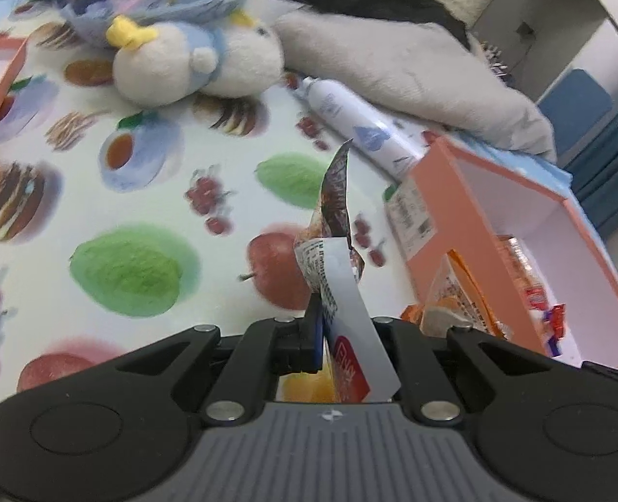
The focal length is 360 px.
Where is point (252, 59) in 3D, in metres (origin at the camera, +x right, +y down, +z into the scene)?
(-0.070, -0.222, 0.381)

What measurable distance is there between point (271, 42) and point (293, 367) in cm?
42.4

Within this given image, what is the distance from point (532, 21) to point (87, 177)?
245.2 centimetres

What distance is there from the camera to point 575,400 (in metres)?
0.054

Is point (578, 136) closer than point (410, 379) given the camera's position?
No

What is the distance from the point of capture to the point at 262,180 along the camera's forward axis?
0.388m

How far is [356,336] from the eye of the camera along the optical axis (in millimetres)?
104

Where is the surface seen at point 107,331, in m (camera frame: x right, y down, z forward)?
(-0.142, 0.059, 0.225)

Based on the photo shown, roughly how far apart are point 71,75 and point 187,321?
340 mm

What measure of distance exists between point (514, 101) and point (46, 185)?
3.041 feet

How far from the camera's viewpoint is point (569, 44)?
141.4 centimetres

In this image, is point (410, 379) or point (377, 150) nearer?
point (410, 379)

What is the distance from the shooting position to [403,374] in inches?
2.94

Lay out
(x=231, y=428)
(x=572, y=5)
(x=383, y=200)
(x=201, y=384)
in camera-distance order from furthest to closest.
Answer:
(x=572, y=5) > (x=383, y=200) > (x=201, y=384) > (x=231, y=428)

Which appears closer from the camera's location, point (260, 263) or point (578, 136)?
point (260, 263)

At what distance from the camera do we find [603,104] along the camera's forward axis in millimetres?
1278

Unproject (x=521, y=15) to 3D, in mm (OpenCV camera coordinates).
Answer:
(1282, -1411, 1588)

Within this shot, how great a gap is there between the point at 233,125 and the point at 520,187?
1.357 feet

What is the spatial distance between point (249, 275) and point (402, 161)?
277 mm

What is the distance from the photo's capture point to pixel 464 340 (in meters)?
0.090

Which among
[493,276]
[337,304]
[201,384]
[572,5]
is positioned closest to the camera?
[201,384]

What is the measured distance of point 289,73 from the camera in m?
0.551

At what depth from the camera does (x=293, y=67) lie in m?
0.549
